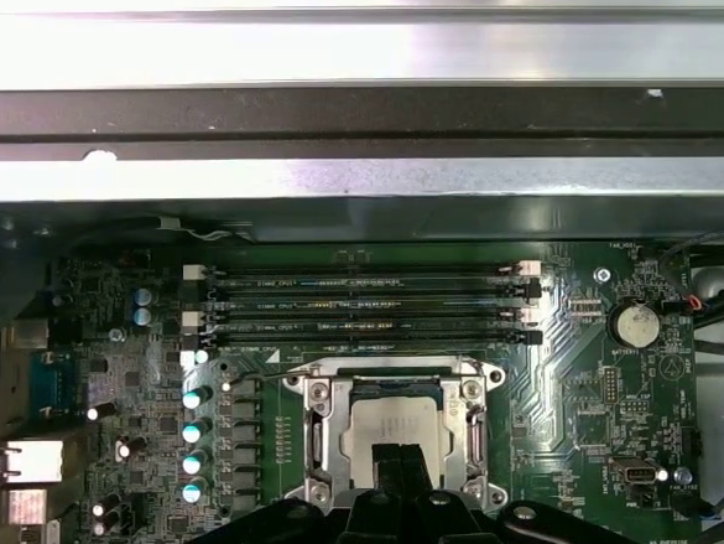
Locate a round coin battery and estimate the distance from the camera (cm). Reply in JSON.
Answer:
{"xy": [634, 325], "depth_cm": 22.4}

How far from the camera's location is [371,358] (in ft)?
0.745

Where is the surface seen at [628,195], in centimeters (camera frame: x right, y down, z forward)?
(4.5, -1.3, 8.2)

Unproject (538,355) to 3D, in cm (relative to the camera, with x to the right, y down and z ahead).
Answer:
(8.3, 3.9, 22.9)

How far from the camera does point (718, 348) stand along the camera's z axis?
24.4cm

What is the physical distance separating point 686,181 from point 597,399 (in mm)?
174

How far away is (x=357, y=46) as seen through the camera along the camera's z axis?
0.853 ft

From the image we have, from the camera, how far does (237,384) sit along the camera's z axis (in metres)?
0.223

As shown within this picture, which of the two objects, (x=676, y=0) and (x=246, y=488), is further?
(x=676, y=0)

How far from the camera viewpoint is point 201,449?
0.226 meters

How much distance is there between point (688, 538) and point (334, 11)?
0.313 metres

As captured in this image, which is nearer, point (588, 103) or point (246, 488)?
point (588, 103)

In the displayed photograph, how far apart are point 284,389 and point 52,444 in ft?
0.312

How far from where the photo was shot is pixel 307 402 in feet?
0.731

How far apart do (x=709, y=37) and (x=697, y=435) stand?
20.9cm

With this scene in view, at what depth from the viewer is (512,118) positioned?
0.265ft

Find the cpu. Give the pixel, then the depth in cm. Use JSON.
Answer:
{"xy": [390, 428], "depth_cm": 21.8}

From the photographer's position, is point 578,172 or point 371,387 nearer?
point 578,172

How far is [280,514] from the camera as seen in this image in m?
0.108
